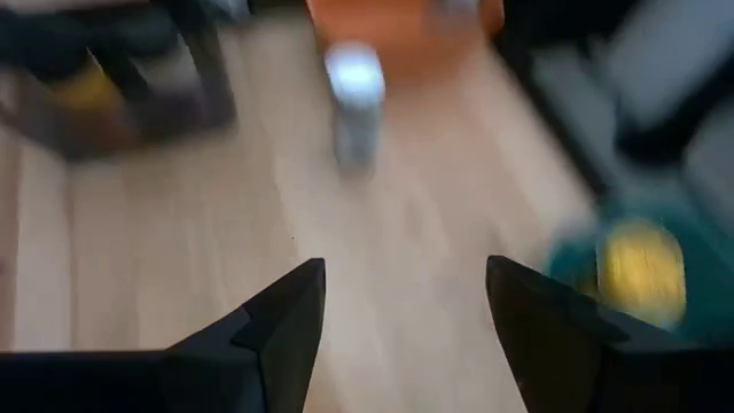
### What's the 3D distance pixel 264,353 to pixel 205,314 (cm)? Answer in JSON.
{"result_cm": 28.5}

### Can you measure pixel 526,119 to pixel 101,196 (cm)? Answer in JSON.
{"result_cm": 44.8}

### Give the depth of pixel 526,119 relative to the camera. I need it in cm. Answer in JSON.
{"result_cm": 42.0}

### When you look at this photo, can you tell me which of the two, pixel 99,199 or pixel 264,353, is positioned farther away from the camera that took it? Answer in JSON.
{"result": "pixel 99,199"}

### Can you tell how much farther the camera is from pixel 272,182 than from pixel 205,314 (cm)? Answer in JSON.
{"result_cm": 5.7}

